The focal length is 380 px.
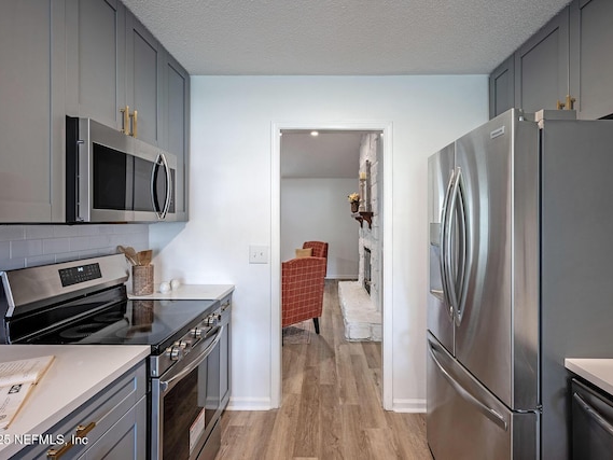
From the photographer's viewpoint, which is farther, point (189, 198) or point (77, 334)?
point (189, 198)

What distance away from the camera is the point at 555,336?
1365 mm

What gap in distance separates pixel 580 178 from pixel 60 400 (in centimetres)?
177

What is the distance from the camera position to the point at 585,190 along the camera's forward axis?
1367 millimetres

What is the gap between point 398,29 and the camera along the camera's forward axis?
2.02 m

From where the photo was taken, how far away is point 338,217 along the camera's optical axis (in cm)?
867

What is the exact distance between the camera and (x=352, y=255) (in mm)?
8594

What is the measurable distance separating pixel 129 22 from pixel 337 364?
9.85 ft

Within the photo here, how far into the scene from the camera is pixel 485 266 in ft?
4.98

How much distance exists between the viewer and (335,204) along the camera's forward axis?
342 inches

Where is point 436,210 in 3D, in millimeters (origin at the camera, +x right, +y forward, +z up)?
(703, 2046, 105)

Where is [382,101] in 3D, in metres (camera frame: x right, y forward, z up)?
(0.54, 2.66, 0.90)

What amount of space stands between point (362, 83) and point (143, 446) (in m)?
2.41

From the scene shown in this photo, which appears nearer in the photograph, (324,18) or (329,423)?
(324,18)

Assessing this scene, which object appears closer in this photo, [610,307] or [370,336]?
[610,307]

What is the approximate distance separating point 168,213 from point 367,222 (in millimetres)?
3598

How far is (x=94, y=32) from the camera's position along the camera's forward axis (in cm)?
158

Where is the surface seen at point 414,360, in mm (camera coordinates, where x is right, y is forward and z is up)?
(754, 2658, -911)

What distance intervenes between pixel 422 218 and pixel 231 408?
74.6 inches

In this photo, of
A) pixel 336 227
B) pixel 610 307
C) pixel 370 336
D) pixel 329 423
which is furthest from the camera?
pixel 336 227

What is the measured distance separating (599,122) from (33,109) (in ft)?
6.35

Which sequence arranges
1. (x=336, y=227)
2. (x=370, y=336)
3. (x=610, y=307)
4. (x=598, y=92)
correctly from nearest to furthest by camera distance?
1. (x=610, y=307)
2. (x=598, y=92)
3. (x=370, y=336)
4. (x=336, y=227)

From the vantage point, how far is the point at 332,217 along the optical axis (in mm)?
8683
